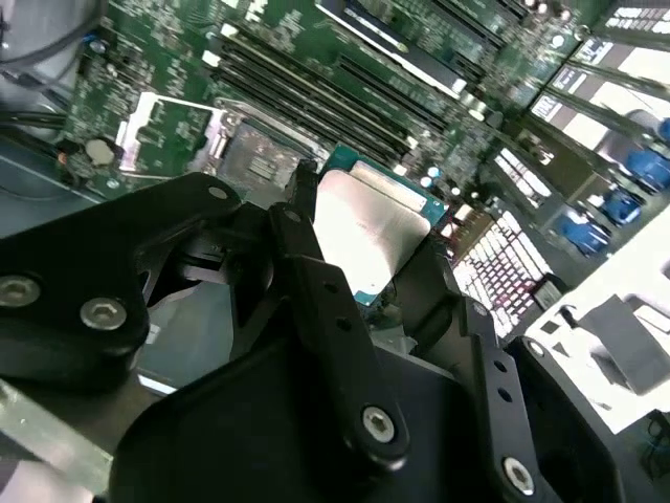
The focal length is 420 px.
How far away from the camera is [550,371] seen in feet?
0.326

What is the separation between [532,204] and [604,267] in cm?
6.4

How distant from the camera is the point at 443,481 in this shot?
0.213ft

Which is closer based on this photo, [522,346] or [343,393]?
[343,393]

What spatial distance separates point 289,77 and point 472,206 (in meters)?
0.168

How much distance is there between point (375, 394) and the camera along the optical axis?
0.066 metres

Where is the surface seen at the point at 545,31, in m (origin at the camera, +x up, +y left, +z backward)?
(0.142, -0.139, -0.269)

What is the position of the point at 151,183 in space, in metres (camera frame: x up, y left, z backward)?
(0.053, 0.146, -0.333)

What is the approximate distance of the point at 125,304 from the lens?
0.219ft

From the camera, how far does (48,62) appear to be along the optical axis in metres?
0.298

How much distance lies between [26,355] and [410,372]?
6.5 cm

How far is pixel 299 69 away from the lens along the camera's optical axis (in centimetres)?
28.3

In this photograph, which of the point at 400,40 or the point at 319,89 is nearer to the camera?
the point at 400,40

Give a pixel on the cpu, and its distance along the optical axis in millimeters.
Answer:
[372, 225], 147 millimeters

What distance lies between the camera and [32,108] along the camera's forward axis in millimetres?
319

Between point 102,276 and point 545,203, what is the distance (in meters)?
0.226

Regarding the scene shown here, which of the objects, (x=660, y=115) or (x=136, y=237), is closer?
(x=136, y=237)

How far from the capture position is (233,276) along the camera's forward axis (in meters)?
0.107
